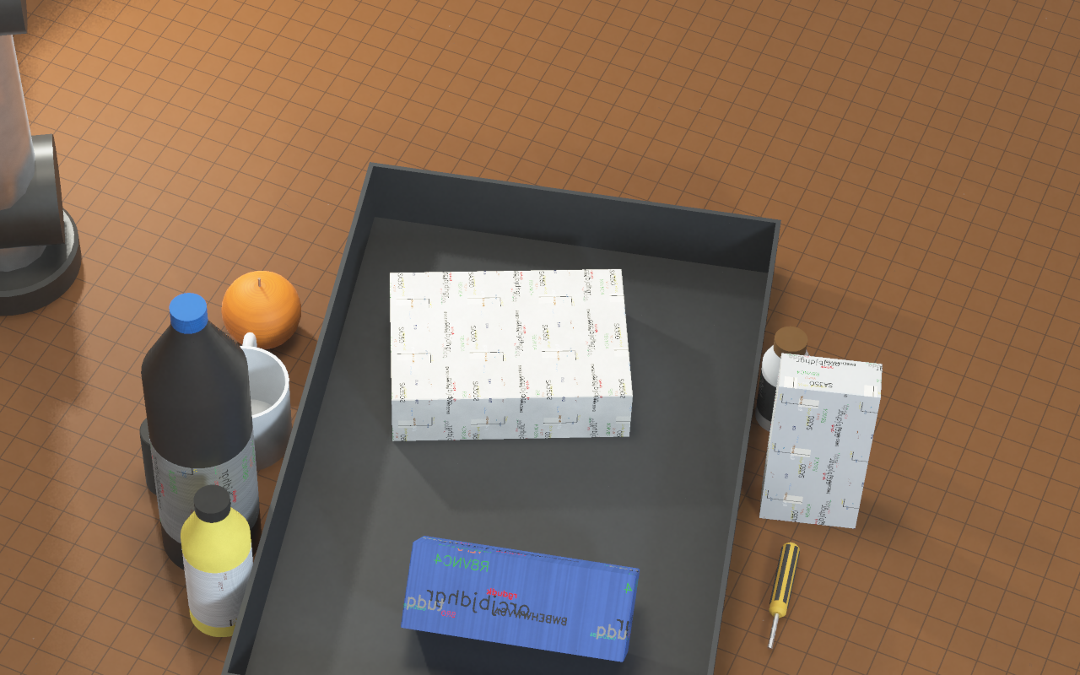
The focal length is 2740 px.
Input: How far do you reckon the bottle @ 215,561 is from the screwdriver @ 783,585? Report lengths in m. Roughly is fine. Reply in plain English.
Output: Approximately 0.5 m.
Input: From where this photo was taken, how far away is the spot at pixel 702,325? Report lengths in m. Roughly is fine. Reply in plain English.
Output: The camera is 2.6 m from the spot at pixel 702,325.
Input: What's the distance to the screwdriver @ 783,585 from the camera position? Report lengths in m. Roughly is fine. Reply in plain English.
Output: It's about 2.4 m away.
